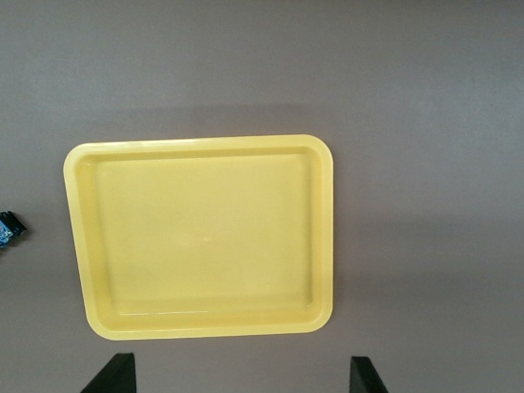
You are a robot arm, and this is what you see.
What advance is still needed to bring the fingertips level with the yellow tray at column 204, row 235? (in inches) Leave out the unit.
13.6

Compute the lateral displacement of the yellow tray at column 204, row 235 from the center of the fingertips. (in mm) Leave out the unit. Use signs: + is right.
-77

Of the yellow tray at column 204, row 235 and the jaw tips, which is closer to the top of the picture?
the yellow tray at column 204, row 235

